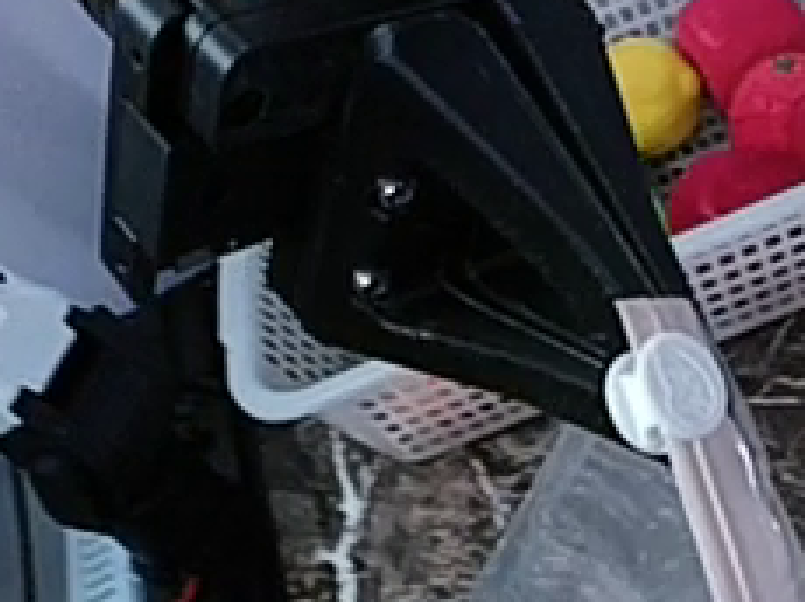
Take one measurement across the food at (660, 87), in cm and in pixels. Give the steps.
True size ≈ 5.9 cm
Opposite edges: (645, 40), (679, 143)
Apparent size = sqrt((679 - 645)^2 + (143 - 40)^2) = 108 px
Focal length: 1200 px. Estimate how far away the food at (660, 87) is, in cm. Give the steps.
Distance from the camera = focal length * true size / apparent size = 1200 * 5.9 / 108 = 65.6 cm
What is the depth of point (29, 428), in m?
0.494
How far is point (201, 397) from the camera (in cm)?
65.3
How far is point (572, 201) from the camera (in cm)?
18.3
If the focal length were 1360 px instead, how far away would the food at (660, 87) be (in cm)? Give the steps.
Distance from the camera = focal length * true size / apparent size = 1360 * 5.9 / 108 = 74.3 cm
